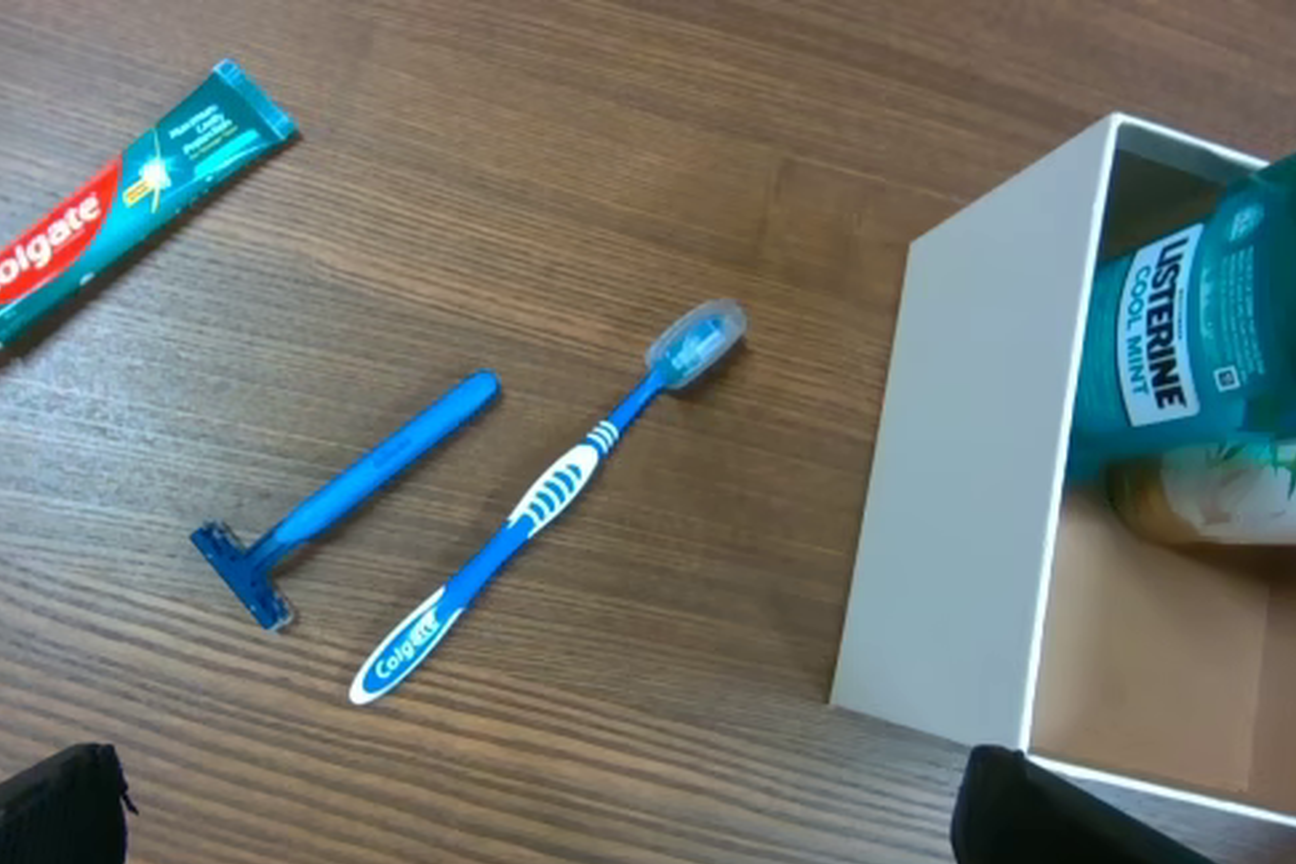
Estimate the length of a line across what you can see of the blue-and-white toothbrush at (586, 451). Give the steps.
True size: about 18.6 cm
Edges: (350, 692), (732, 304)
Size in pixels = sqrt((732 - 350)^2 + (692 - 304)^2) = 544 px
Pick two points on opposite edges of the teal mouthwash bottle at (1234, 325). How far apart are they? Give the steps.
True size: about 6.3 cm
Edges: (1234, 185), (1234, 436)
Size in pixels = 436 - 185 = 251 px
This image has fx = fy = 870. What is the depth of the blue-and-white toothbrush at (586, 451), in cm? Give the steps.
Depth = focal length * true size / size in pixels = 870 * 18.6 / 544 = 29.7 cm
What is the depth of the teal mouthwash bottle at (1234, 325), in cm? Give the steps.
Depth = focal length * true size / size in pixels = 870 * 6.3 / 251 = 21.8 cm
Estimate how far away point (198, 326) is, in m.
0.295
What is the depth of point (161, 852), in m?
0.275
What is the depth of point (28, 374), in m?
0.284
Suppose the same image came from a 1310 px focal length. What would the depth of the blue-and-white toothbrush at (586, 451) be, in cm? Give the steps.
Depth = focal length * true size / size in pixels = 1310 * 18.6 / 544 = 44.8 cm
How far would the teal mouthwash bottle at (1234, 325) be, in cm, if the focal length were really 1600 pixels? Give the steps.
Depth = focal length * true size / size in pixels = 1600 * 6.3 / 251 = 40.2 cm
